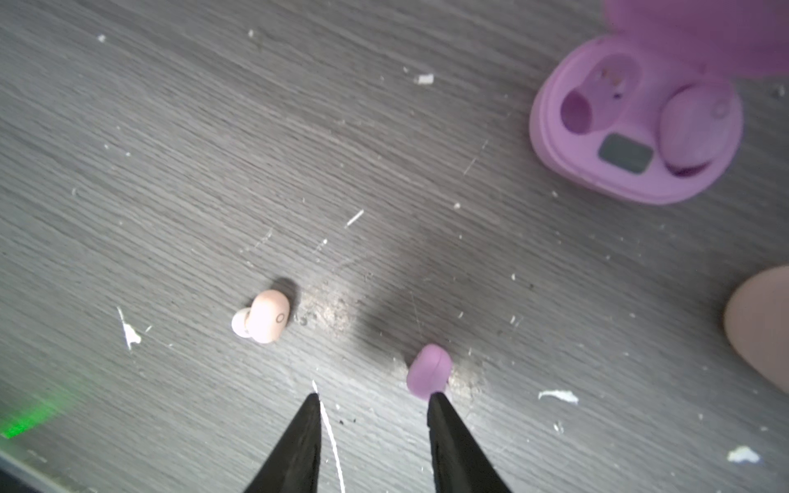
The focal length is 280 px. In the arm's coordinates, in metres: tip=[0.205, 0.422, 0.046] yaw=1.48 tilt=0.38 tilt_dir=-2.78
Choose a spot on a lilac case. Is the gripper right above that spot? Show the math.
Lilac case: at (636, 127)
Spot straight below the gripper: (386, 358)
Error right in the image ≈ 0.081 m
Error up in the image ≈ 0.086 m
Image right, in the arm's axes = (cos(yaw), sin(yaw)) = (cos(1.48), sin(1.48)) = (0.091, 0.996)
Image up, in the arm's axes = (-sin(yaw), cos(yaw)) = (-0.996, 0.091)
Move = error right × image right + error up × image up = 0.081 × (0.091, 0.996) + 0.086 × (-0.996, 0.091) = (-0.078, 0.089) m
New position = tip + move = (0.205, 0.422) + (-0.078, 0.089) = (0.127, 0.511) m
Length of the move = √((-0.078)² + 0.089²) = 0.118 m
Lined up (within 0.02 m)? 0.118 ≥ 0.02, so no
